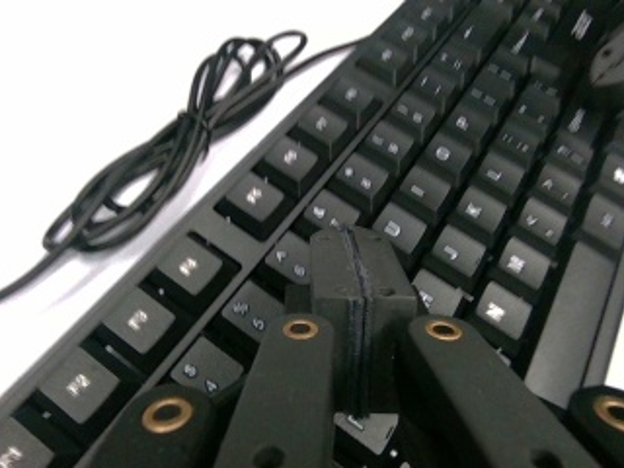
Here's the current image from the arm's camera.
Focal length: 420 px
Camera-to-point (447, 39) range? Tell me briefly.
About 183 mm.
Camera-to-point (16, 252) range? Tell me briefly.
Maybe 136 mm.
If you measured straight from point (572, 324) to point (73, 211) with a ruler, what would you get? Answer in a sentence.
That's roughly 161 mm.
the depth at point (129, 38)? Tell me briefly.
Around 191 mm.
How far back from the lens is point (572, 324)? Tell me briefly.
Estimated at 126 mm.
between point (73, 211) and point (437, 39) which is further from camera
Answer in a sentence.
I'd go with point (437, 39).
